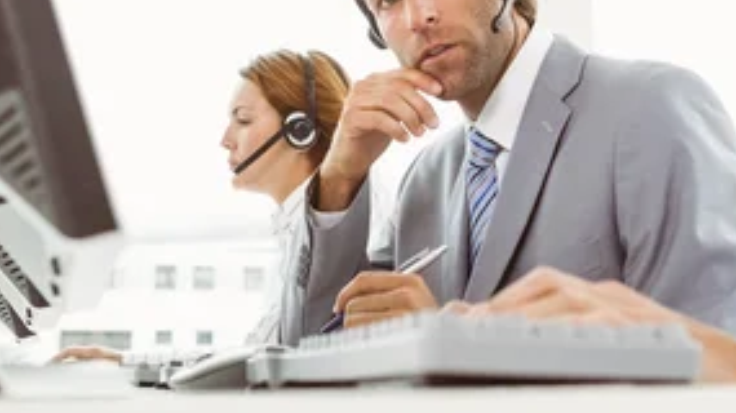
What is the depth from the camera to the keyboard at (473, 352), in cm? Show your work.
Edges: (250, 361), (701, 358)
Physical size parallel to the image plane ≈ 19.6 cm
Apparent size = sqrt((701 - 250)^2 + (361 - 358)^2) = 451 px
Focal length ≈ 1200 px
Distance from the camera = focal length * physical size / apparent size = 1200 * 19.6 / 451 = 52.2 cm
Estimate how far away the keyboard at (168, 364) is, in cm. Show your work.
Edges: (121, 360), (210, 355)
Physical size parallel to the image plane ≈ 10.2 cm
Apparent size = sqrt((210 - 121)^2 + (360 - 355)^2) = 89 px
Distance from the camera = focal length * physical size / apparent size = 1200 * 10.2 / 89 = 137.5 cm
